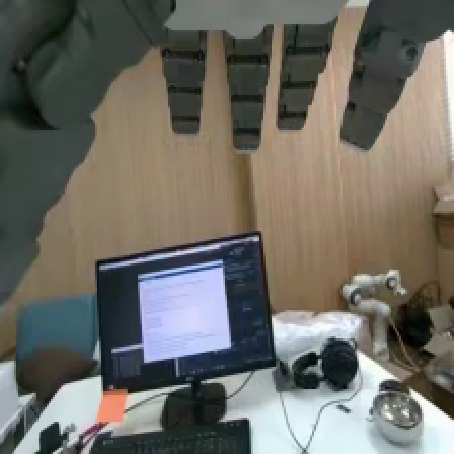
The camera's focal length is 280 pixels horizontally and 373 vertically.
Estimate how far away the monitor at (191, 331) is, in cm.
88.5
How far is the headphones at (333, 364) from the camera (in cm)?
90.0
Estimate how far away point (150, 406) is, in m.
0.931
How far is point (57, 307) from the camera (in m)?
2.255
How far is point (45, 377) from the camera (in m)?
1.827
